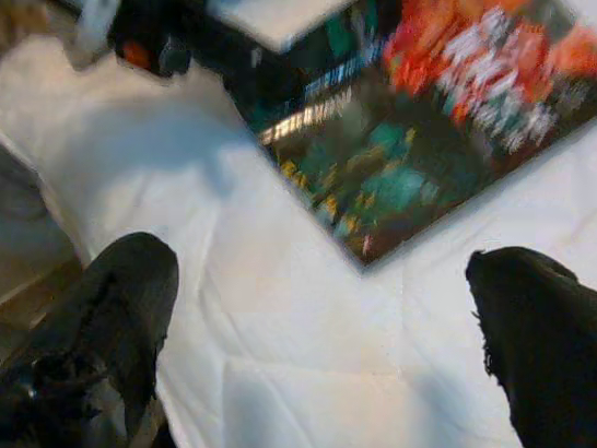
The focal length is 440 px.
**Question:** Compare the surface at (x=461, y=94) with the surface at (x=408, y=323): which one is closer to the camera?
**Answer:** surface at (x=408, y=323)

**Question:** Compare the surface at (x=11, y=310) with the surface at (x=439, y=10): which one is closer to the camera?
**Answer:** surface at (x=439, y=10)

**Question:** Compare the surface at (x=262, y=358) with the surface at (x=533, y=283): which one is closer to the camera?
**Answer:** surface at (x=533, y=283)

**Question:** How far is it from the surface at (x=533, y=283) over to the surface at (x=262, y=358)? Measure in cm. Number only.
**Answer:** 16.0

